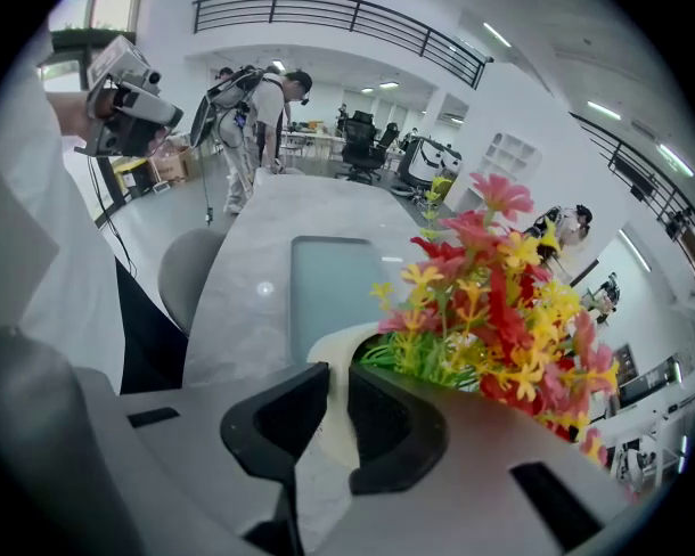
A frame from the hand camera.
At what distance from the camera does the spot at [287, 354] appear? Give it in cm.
~28.5 cm
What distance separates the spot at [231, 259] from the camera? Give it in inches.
~15.1 in
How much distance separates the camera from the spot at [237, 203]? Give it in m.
~1.636 m
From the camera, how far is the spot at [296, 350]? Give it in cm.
~29.4 cm
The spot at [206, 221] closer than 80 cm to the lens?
no
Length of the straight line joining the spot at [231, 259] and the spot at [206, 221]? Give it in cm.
~189.2 cm
